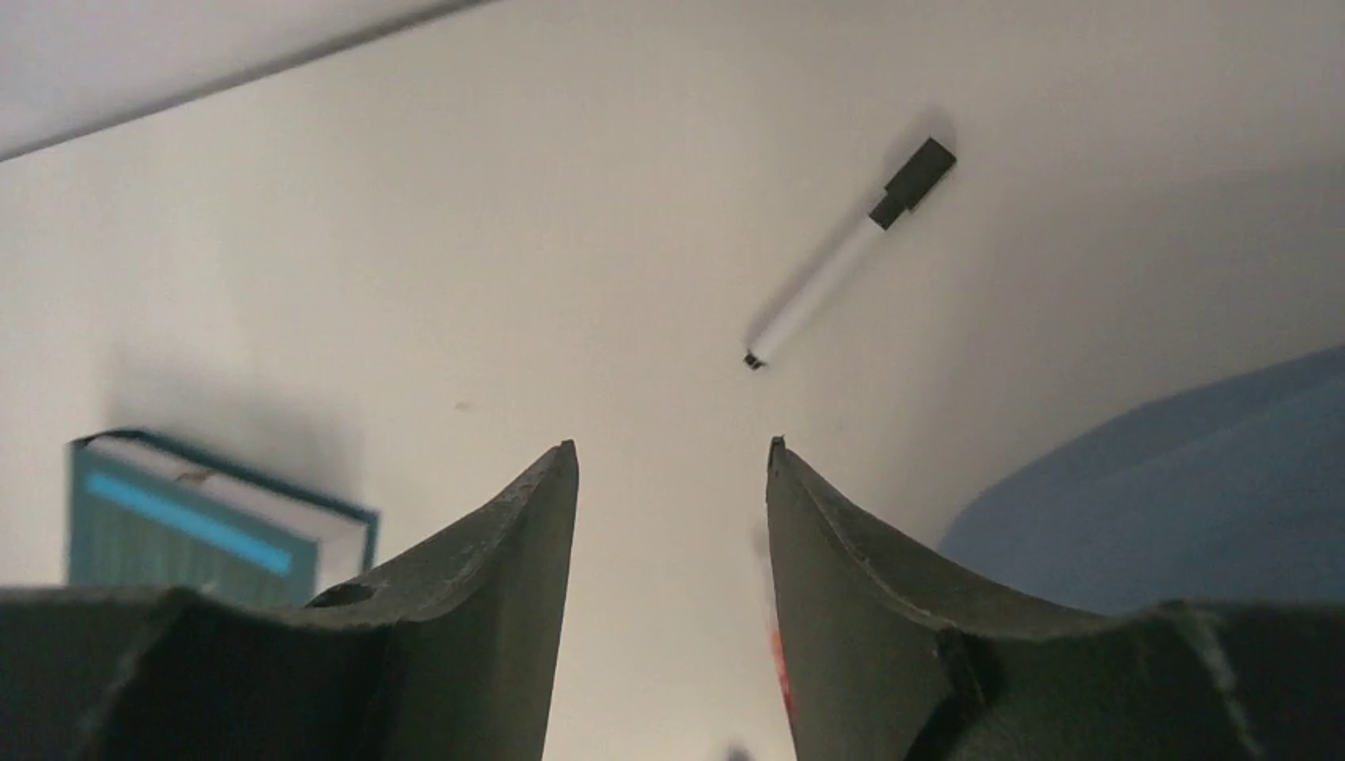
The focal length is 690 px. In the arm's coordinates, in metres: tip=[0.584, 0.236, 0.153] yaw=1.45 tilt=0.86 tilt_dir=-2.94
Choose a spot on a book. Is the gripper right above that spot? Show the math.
Book: pixel (184, 519)
Where the gripper would land: (787, 396)
Error right in the image ≈ -0.296 m
Error up in the image ≈ -0.069 m
Image right, in the arm's axes = (cos(yaw), sin(yaw)) = (cos(1.45), sin(1.45)) = (0.121, 0.993)
Image up, in the arm's axes = (-sin(yaw), cos(yaw)) = (-0.993, 0.121)
Move = error right · image right + error up · image up = -0.296 · (0.121, 0.993) + (-0.069) · (-0.993, 0.121) = (0.033, -0.302) m
New position = tip + move = (0.584, 0.236) + (0.033, -0.302) = (0.617, -0.066) m
Distance to move = √(0.033² + (-0.302)²) = 0.304 m
Lined up (within 0.02 m)? 0.304 ≥ 0.02, so no
